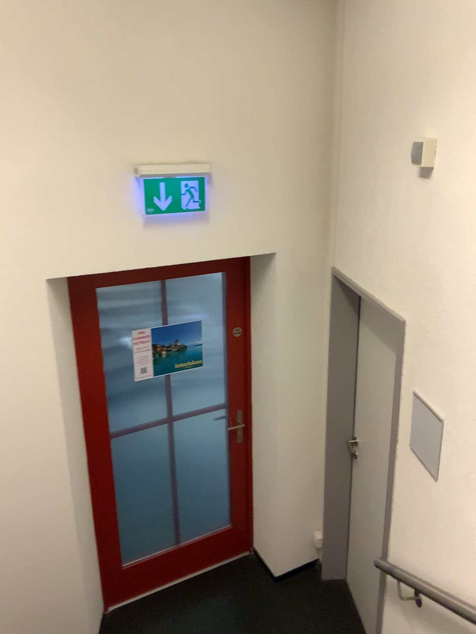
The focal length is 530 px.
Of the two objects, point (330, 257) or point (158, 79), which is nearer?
point (158, 79)

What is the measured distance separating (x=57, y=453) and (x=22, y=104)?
1.51 meters

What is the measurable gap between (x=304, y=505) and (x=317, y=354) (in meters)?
0.99

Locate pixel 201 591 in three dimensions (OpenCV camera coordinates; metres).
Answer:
(-0.23, 1.76, 3.27)

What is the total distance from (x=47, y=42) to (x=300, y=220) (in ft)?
4.64

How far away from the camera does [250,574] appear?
135 inches

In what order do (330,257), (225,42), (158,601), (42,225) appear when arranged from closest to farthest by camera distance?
1. (42,225)
2. (225,42)
3. (330,257)
4. (158,601)

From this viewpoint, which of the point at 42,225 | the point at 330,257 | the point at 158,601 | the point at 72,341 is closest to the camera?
the point at 42,225

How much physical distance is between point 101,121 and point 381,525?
206cm

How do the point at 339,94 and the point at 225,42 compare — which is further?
the point at 339,94

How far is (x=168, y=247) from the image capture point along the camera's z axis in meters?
2.46

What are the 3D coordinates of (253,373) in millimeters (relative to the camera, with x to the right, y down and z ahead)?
(93, 374, 3072)

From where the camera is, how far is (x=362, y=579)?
9.61 ft

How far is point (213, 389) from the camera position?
320 cm

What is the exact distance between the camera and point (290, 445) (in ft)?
10.2

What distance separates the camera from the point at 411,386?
1.80 meters

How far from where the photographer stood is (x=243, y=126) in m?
2.48

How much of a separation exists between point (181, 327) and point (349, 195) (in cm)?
119

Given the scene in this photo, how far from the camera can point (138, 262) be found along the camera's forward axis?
7.87 ft

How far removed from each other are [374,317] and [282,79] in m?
1.23

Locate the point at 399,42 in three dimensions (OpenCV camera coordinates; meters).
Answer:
(0.57, -0.95, 1.86)

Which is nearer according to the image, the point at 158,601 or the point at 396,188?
the point at 396,188

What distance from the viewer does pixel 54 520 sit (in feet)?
8.25
